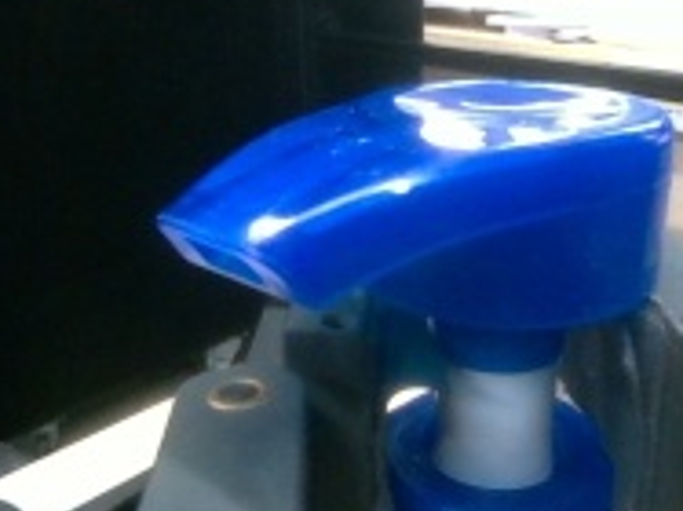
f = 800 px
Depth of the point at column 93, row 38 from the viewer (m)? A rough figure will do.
It's 1.35 m away.
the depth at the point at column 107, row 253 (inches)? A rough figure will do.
59 in.
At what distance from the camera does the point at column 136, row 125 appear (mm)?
Looks like 1451 mm.
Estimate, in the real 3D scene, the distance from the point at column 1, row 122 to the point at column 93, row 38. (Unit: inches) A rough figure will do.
Close to 8 in.
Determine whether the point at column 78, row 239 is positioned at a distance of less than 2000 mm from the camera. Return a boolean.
true
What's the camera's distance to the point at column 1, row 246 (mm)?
About 1355 mm.
